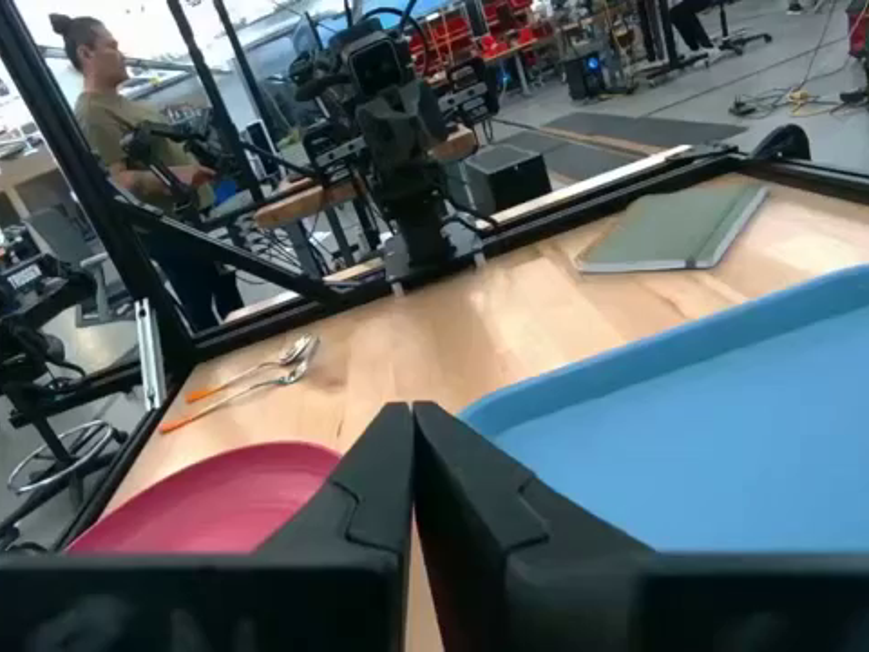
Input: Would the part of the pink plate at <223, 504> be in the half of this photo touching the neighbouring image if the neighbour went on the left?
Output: yes
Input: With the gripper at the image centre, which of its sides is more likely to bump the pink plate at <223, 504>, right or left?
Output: left
